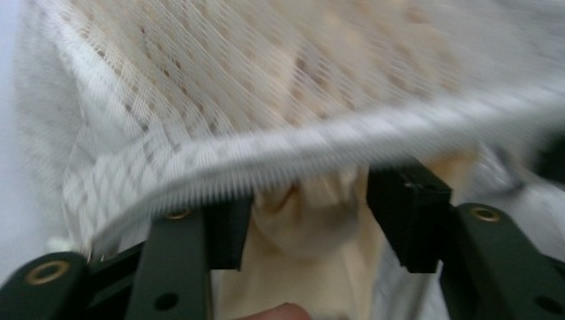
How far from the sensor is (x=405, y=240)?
7.7 centimetres

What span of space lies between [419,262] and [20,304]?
0.086 m

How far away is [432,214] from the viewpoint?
74 mm

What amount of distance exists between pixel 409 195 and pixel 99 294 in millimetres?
76

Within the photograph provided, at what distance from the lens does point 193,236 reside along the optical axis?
6.4cm

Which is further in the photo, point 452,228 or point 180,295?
point 452,228

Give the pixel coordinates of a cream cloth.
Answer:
(313, 226)

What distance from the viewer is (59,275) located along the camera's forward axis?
0.182ft

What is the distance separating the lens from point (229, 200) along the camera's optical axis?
77 millimetres

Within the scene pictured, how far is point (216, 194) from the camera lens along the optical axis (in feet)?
0.249

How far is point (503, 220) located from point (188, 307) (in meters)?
0.071

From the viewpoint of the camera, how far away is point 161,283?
53mm

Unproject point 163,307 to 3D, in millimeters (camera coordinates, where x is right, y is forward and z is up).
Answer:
(-21, 51, -26)

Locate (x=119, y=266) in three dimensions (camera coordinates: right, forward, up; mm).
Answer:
(-37, 64, -24)

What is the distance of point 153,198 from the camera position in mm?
74
